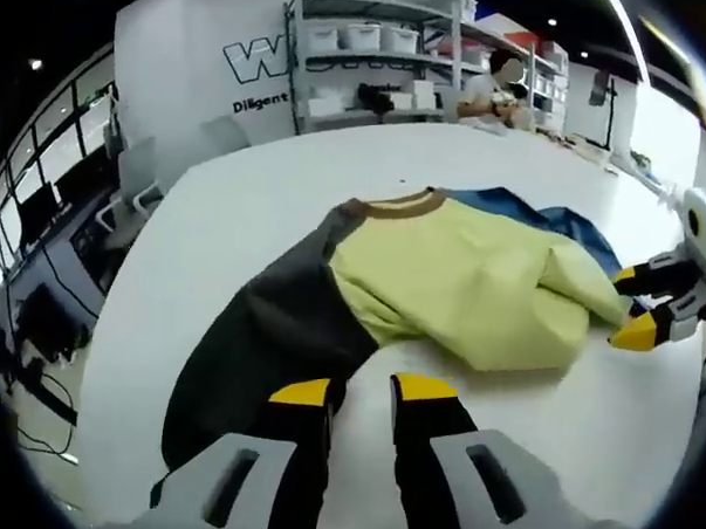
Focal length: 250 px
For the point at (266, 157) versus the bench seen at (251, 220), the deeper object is the point at (266, 157).
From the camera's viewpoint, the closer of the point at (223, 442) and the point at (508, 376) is the point at (223, 442).
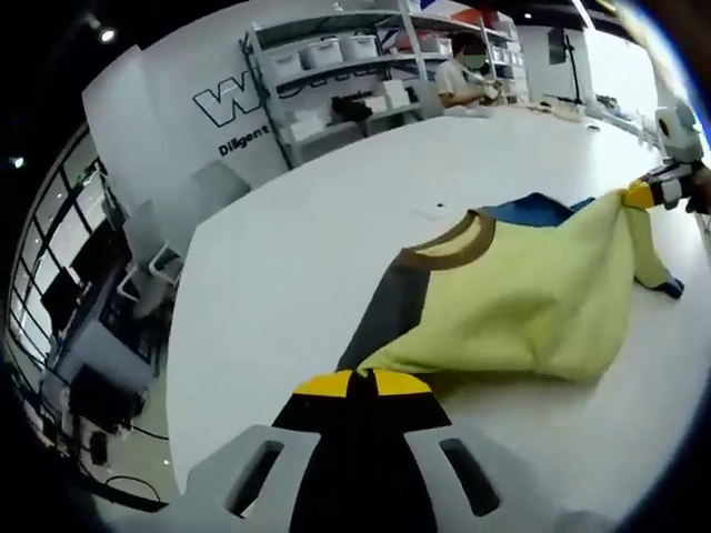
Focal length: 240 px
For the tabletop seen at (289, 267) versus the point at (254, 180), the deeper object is the point at (254, 180).
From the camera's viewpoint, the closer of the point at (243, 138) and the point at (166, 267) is the point at (166, 267).
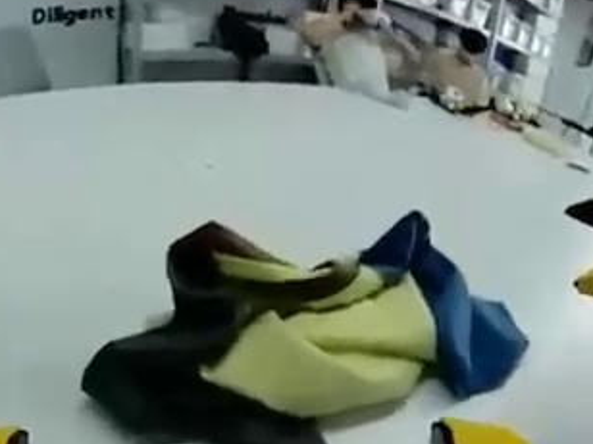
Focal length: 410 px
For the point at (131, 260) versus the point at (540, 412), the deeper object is the point at (131, 260).
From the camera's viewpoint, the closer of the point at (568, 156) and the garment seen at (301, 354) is the garment seen at (301, 354).
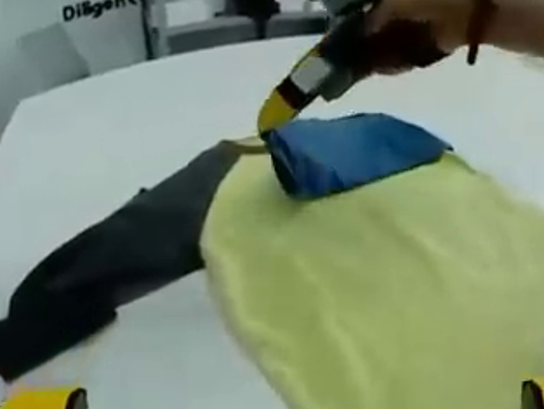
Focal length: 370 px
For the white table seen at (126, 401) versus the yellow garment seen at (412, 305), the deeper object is the yellow garment.
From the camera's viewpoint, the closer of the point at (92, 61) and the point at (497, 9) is the point at (497, 9).
